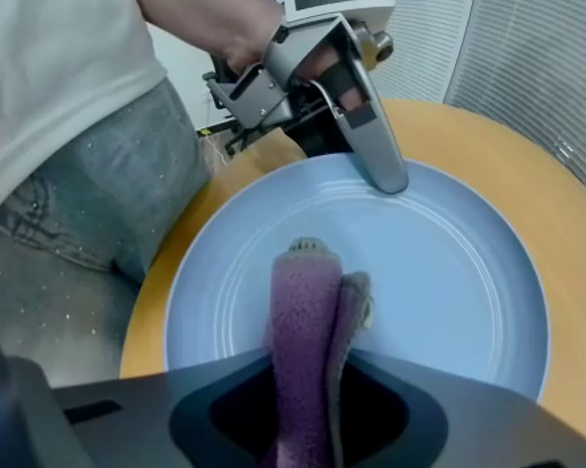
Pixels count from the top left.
What's the distance between the folded purple terry cloth at pixel <299, 344> and the point at <427, 310> in inches? A rough figure will do. Answer: 4
Along the viewing direction, how far away is the point at <396, 209> in inches? A rough figure will do. Answer: 6
In this picture, how far from the camera is the folded purple terry cloth at pixel <299, 344> in inches? A rough figure will do. Answer: 3
Estimate the distance between the camera and the point at <293, 227>. Measure in inches. A rough figure will do. Answer: 7
